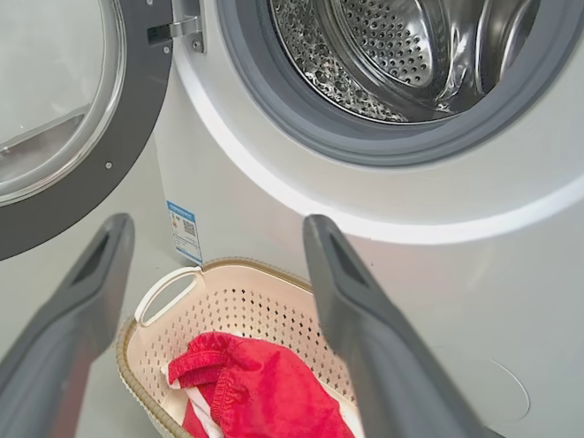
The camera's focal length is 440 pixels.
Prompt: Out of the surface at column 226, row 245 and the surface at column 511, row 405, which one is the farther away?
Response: surface at column 226, row 245

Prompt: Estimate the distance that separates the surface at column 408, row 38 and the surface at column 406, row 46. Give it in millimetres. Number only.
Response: 12

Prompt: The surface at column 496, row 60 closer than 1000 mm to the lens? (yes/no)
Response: Yes

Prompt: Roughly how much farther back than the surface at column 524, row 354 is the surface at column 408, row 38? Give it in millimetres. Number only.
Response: 275

